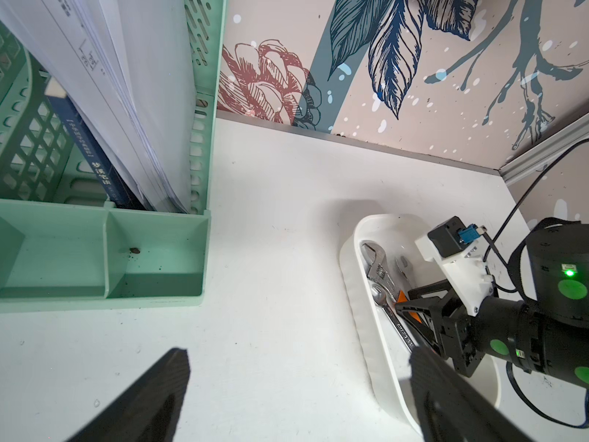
Input: How much more must the gripper move forward for its fingers to be level with the organiser at 48,249? Use millimeters. Roughly is fine.
Output: 135
Input: Tell me if the organiser at 48,249 is further right than the fingers. (Y/N)
Output: N.
